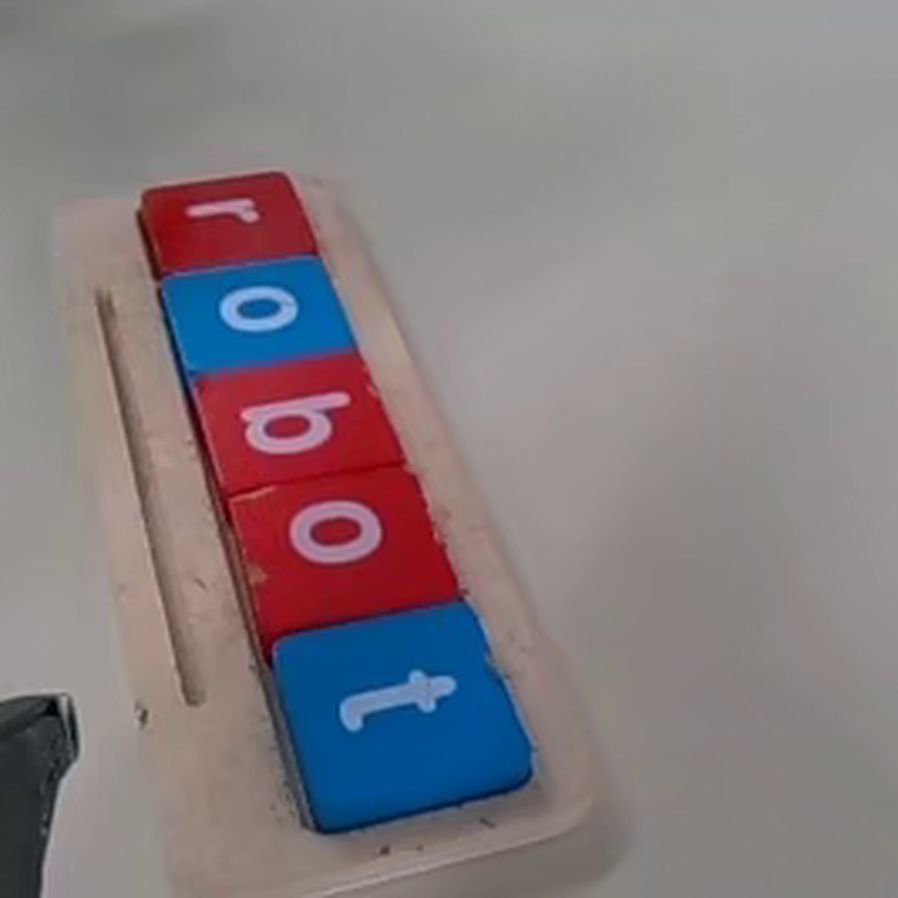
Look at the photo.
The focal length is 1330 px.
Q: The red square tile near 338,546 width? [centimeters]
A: 3.1 cm
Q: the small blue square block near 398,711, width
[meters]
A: 0.032 m
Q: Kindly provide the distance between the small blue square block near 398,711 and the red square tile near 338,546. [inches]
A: 1.3 in
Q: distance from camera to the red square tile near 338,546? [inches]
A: 8.3 in
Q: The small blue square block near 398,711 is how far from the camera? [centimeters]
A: 19.2 cm
